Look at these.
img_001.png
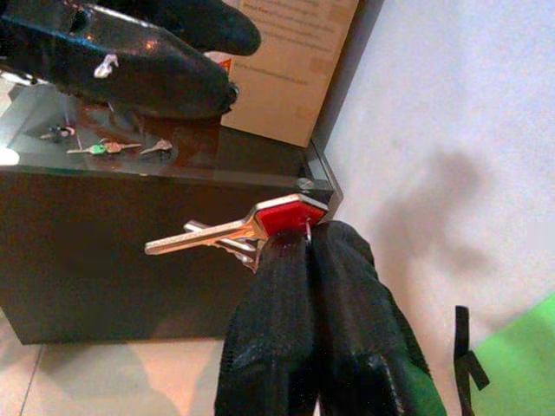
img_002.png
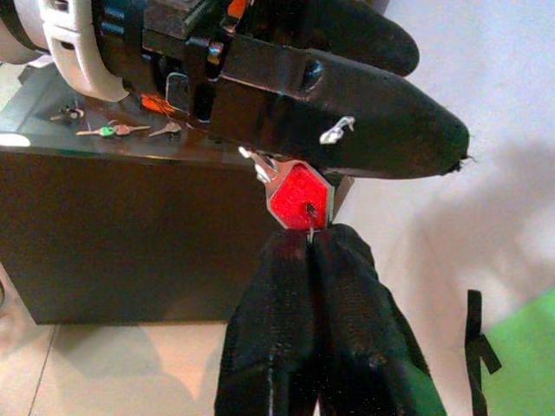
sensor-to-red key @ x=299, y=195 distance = 10 cm.
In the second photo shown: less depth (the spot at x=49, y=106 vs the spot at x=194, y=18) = The spot at x=194, y=18.
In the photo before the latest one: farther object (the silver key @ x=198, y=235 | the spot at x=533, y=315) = The spot at x=533, y=315.
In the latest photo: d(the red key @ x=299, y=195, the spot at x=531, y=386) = 31 cm.
